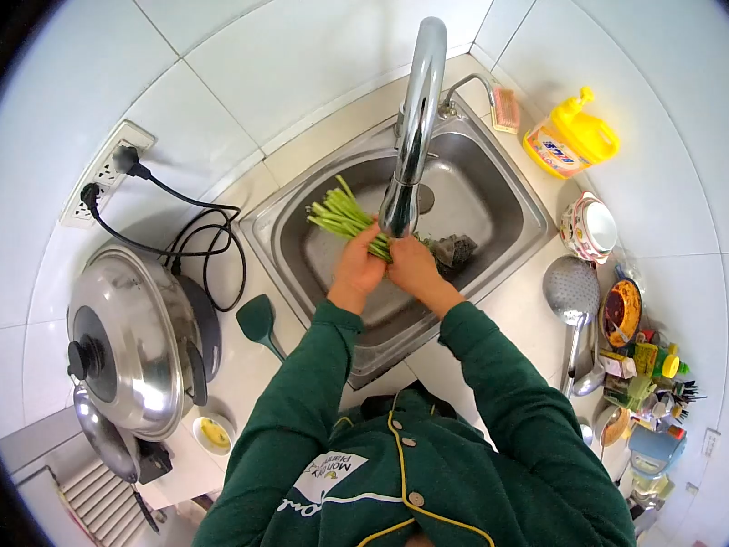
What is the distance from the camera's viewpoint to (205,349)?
1.656 ft

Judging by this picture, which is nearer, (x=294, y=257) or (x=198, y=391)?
(x=198, y=391)

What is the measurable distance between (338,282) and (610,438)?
89.2 centimetres

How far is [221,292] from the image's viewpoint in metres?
0.532

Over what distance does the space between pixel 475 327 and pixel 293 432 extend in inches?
9.98

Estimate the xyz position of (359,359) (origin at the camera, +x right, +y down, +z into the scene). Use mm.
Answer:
(-12, 175, 553)

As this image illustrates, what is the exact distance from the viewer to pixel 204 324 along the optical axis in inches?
20.19

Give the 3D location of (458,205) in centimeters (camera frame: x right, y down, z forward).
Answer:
(24.8, -18.4, 70.3)

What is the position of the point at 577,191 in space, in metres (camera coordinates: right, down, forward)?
(0.505, -0.203, 0.510)

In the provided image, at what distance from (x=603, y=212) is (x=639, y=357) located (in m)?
0.377

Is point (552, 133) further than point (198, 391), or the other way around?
point (552, 133)

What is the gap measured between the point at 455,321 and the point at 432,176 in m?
0.474

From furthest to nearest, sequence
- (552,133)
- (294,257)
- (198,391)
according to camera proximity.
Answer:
1. (294,257)
2. (552,133)
3. (198,391)

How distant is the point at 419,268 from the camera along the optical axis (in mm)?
399

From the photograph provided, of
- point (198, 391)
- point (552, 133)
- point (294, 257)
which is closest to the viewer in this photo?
point (198, 391)

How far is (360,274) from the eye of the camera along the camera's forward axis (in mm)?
404

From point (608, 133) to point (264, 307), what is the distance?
0.747 metres

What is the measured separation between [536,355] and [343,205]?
559 mm

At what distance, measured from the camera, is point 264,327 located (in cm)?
51.1

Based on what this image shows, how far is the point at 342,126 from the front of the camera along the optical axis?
0.524m

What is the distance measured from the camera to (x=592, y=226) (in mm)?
428

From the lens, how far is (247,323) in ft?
1.705
